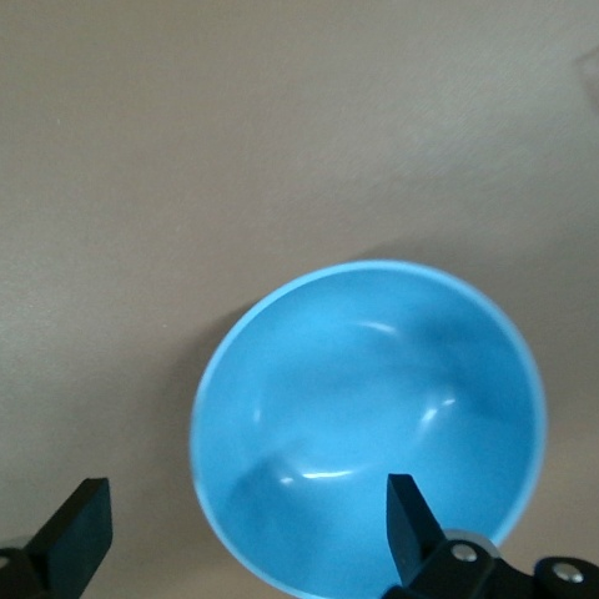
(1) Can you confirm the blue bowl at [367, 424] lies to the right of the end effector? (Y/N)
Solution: Y
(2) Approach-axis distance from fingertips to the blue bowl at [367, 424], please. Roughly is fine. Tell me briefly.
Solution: About 0.06 m along the axis.
